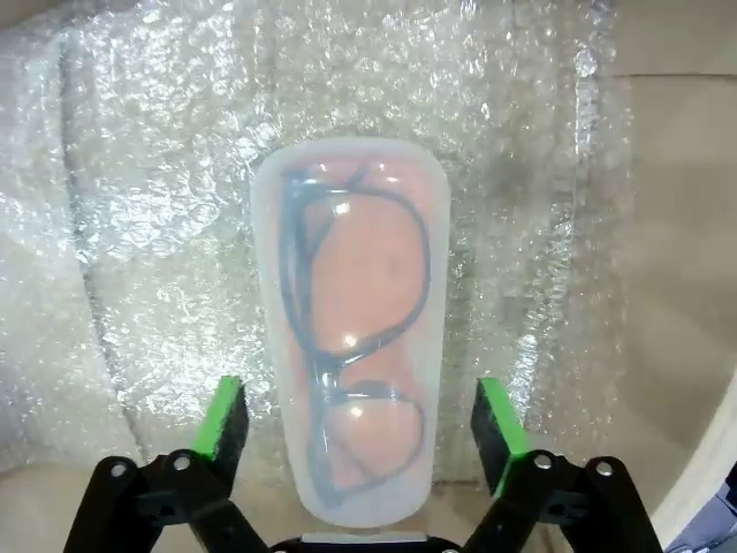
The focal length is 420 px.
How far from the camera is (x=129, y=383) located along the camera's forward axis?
180mm

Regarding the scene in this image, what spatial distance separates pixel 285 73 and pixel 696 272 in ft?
0.490

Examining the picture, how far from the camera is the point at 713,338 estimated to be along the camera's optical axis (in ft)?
0.300

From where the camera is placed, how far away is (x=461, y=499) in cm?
19.6

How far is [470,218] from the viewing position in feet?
0.492

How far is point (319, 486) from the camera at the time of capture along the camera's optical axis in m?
0.160

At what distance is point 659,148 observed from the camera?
113 mm

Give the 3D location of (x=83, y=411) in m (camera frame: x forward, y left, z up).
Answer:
(0.187, 0.160, -0.071)

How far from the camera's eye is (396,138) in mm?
139

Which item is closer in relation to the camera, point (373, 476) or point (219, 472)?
point (219, 472)

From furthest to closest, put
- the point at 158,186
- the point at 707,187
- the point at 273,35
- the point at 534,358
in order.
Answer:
1. the point at 534,358
2. the point at 158,186
3. the point at 273,35
4. the point at 707,187

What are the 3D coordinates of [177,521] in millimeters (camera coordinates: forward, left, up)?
(84, 48, -59)

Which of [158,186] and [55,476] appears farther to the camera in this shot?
[55,476]

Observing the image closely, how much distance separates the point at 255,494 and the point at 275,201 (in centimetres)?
15.8

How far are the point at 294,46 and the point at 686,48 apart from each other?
133 millimetres

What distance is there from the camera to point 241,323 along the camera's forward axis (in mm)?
168

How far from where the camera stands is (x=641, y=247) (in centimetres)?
12.5

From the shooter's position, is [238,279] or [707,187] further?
[238,279]

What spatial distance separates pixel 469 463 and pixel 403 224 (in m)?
0.141

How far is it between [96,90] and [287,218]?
9.9 cm

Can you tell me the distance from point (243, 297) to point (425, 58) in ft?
0.374

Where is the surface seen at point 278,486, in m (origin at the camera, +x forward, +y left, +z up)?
(0.203, 0.049, -0.109)

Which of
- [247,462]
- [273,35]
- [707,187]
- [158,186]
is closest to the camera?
[707,187]
